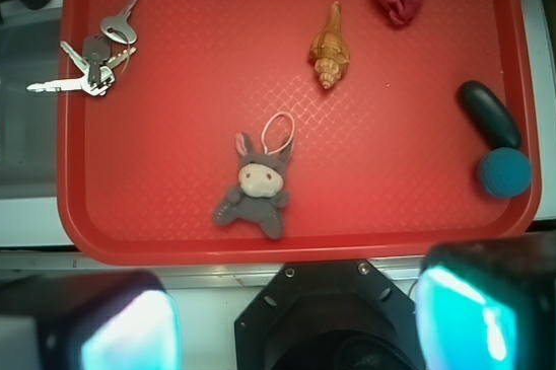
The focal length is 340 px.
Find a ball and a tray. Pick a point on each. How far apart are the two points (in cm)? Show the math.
Ball: at (502, 172), depth ≈ 25.9 cm
Tray: at (74, 191), depth ≈ 27.0 cm
Gap across the image ≈ 35.0 cm
Depth gap = 27.0 - 25.9 = 1.1 cm
Total distance = √(gap across the image² + depth gap²) = √(35.0² + 1.1²) = 35.0 cm
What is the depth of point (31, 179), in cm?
28.4
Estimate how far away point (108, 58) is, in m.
0.277
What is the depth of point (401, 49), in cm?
29.7
